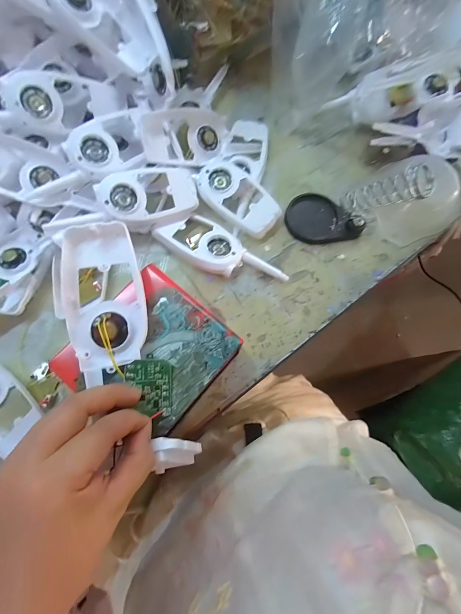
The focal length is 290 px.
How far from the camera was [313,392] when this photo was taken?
18.71 inches

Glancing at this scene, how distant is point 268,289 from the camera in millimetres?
344

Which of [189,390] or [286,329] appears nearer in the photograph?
[189,390]

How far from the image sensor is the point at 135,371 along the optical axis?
0.703ft

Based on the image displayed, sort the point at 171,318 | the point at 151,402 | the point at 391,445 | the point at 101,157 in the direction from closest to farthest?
the point at 151,402
the point at 171,318
the point at 101,157
the point at 391,445

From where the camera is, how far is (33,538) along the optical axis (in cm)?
14.5

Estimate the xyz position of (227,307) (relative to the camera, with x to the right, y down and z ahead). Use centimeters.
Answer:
(-0.3, 0.1, 33.9)

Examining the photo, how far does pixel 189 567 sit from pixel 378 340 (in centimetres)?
99.7

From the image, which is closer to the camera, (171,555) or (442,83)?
(171,555)

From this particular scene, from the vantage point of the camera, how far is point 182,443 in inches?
8.49

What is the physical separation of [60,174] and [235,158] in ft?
0.67

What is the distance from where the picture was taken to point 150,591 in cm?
27.9

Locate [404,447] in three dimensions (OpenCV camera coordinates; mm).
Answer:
(346, 279, 576)

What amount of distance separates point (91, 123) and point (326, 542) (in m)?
0.43

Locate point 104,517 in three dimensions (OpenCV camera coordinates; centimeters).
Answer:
(-7.1, 11.8, 16.3)

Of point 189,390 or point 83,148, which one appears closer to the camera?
point 189,390

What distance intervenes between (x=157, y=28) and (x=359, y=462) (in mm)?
499

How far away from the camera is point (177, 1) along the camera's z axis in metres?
0.35

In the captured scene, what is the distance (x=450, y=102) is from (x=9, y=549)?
567mm

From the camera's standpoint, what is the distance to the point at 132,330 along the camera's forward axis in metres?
0.23

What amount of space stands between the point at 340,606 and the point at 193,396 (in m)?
0.15

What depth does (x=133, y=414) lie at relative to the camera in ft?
0.63

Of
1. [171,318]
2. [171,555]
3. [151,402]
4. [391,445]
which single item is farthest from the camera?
[391,445]
